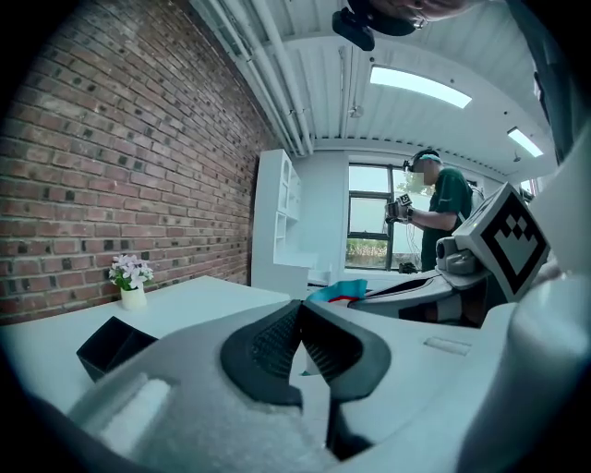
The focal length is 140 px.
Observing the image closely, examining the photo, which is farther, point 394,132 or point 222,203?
point 394,132

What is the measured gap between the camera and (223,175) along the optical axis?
94.0 cm

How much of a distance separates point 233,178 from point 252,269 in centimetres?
86.5

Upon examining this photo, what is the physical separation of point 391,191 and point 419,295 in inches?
122.38

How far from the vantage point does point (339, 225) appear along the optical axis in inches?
93.78

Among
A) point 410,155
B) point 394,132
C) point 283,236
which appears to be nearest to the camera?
point 283,236

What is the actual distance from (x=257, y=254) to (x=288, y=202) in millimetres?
715

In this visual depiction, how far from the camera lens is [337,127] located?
80.68 inches

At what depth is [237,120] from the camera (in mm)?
966

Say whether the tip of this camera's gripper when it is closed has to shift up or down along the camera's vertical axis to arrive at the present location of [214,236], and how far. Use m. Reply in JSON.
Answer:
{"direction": "up", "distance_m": 0.042}

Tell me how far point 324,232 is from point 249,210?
1.429 m

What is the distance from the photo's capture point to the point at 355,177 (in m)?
2.626

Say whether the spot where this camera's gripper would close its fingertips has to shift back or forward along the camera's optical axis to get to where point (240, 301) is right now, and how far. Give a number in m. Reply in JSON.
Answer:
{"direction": "forward", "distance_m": 0.459}

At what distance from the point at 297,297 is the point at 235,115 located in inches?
67.88

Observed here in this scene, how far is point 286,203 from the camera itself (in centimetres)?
152.2

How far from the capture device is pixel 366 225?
2.612m

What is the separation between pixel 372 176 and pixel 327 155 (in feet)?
3.403

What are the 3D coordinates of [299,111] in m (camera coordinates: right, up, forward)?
(0.023, 1.467, 1.339)

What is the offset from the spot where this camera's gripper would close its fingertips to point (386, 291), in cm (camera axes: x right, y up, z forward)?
(8.9, -0.9, 2.1)

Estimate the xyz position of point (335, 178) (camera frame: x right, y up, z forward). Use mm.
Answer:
(695, 1023, 2405)

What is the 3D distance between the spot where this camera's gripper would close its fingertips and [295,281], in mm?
1185

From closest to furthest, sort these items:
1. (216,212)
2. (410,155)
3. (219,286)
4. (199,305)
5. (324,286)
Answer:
(199,305), (219,286), (216,212), (324,286), (410,155)

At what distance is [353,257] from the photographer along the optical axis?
265.4 cm

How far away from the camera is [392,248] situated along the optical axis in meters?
2.450

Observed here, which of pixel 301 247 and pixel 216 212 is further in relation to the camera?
pixel 301 247

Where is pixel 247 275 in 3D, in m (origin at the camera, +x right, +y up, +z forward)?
(-0.527, -0.438, 1.400)
